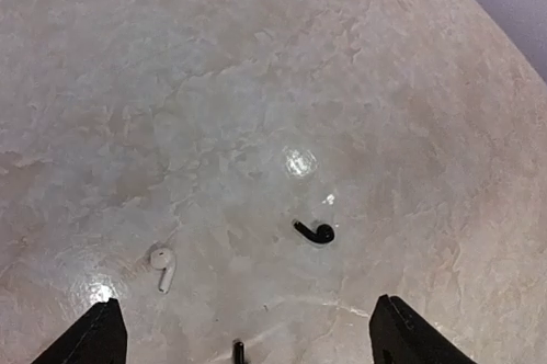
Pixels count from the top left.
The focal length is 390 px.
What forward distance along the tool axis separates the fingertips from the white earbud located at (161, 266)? about 13.1 cm
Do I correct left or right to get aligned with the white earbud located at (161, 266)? left
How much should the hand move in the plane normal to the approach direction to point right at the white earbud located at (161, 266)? left by 5.8 cm, down by 11.7 cm
